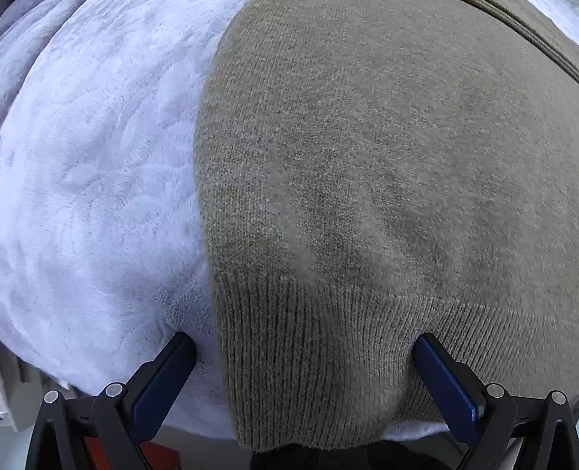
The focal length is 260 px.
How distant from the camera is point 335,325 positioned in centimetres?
9.9

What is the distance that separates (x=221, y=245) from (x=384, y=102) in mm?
104

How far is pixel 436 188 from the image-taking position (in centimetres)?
10.9

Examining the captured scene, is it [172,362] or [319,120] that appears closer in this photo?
[172,362]

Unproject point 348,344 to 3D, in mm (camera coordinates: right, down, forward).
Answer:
(24, 44, 98)

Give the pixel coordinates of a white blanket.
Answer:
(90, 192)

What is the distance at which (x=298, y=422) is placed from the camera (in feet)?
0.302

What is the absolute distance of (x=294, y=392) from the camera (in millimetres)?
94

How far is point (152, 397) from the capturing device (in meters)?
0.066

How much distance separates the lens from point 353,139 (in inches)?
4.40

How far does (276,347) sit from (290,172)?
7.3 centimetres

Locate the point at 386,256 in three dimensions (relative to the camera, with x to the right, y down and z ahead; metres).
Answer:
(0.041, 0.009, 0.105)

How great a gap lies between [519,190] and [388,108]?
0.092m

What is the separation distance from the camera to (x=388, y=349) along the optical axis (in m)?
0.098

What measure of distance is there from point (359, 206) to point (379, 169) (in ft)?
0.069

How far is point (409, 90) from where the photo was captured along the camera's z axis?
0.114m
